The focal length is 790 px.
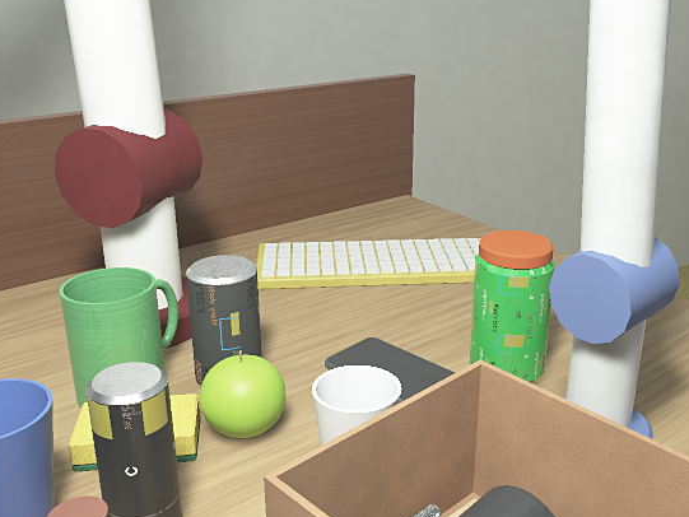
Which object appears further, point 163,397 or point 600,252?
point 600,252

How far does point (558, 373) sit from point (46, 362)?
1.740 ft

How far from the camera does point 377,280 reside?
1.004 m

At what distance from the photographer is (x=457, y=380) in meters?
0.566

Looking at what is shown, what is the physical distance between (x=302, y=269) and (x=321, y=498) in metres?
0.538

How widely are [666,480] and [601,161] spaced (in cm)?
22.5

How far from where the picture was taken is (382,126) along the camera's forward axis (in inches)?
50.73

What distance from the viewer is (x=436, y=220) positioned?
1.239 metres

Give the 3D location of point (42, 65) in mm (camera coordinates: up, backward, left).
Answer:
(591, -2471, 920)

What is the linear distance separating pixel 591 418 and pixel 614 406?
4.65 inches

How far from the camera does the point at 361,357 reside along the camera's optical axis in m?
0.821

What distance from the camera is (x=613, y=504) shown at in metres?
0.521

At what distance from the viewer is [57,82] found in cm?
249.9

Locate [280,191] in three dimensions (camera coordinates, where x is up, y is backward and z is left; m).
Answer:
(0.102, -1.209, 0.096)

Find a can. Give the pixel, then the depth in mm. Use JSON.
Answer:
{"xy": [223, 311], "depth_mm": 739}

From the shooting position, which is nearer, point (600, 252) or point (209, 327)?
point (600, 252)

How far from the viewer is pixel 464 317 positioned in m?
0.921

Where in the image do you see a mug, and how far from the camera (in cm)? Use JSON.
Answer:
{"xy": [115, 322], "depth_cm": 71.1}
